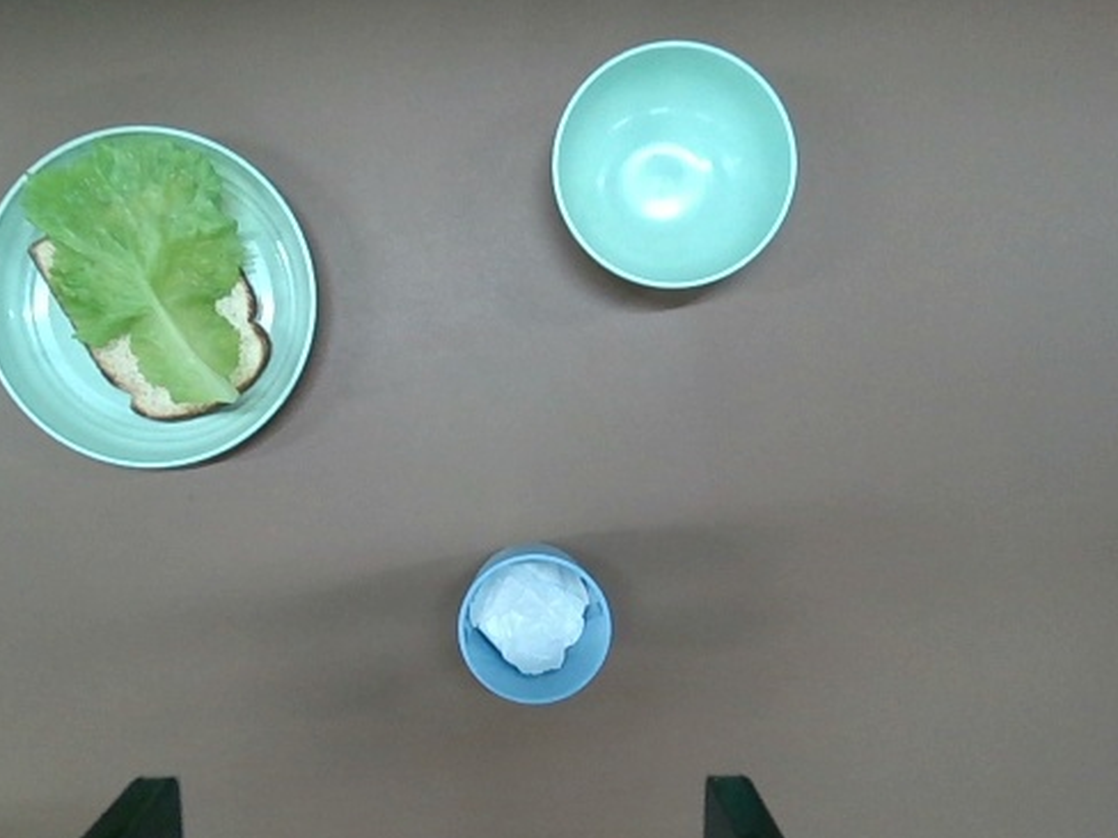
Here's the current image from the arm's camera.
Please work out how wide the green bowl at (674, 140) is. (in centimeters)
roughly 13.7 cm

